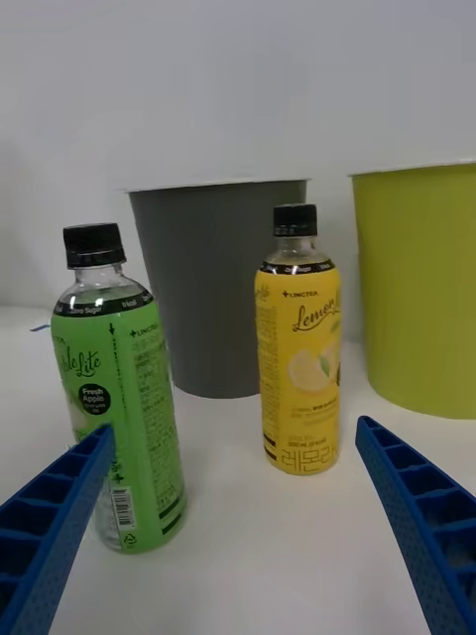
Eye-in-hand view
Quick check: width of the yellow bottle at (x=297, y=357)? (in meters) 0.061 m or so.
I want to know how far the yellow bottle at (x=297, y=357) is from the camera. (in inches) The yellow bottle at (x=297, y=357) sits about 10.8 in away.
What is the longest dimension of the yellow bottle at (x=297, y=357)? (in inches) 8.0 in, roughly.
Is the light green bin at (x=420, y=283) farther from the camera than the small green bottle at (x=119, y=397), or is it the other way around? The light green bin is more distant.
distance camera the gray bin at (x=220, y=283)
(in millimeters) Depth: 381 mm.
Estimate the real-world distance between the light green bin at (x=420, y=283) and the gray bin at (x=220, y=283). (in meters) ~0.181 m
